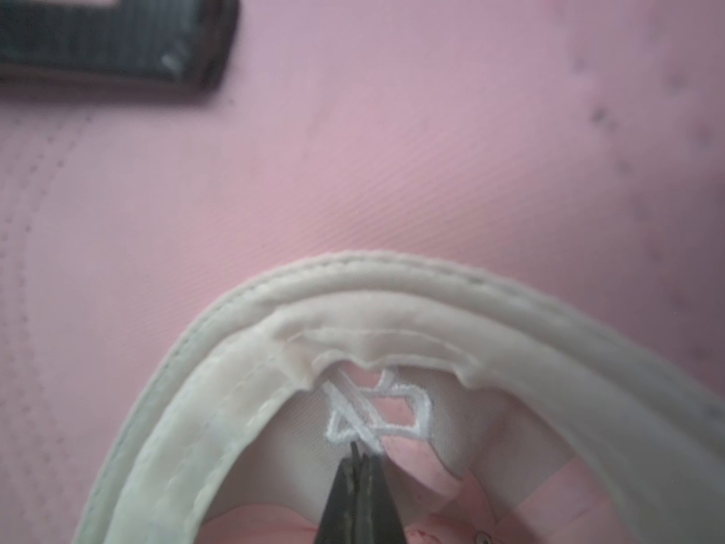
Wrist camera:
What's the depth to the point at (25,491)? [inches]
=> 3 inches
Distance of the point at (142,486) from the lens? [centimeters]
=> 7 centimeters
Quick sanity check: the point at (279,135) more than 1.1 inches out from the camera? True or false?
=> True
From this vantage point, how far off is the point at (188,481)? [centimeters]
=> 7 centimeters
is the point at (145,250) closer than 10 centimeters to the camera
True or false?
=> True
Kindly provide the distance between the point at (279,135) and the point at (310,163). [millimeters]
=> 9 millimeters
